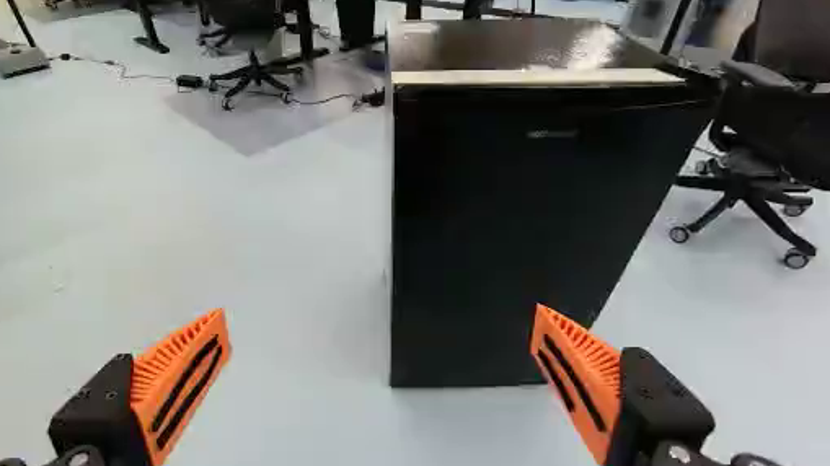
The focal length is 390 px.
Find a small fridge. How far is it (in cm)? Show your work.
Position in the image: (530, 217)
Edge pixels: (392, 203), (663, 201)
Span in pixels = √((663 - 392)² + (203 - 201)²) = 271 px
True span ≈ 45.9 cm
Depth = focal length · true span / span in pixels = 390 · 45.9 / 271 = 66.1 cm
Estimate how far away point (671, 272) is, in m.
1.355
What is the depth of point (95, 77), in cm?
291.5
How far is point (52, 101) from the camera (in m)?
2.590
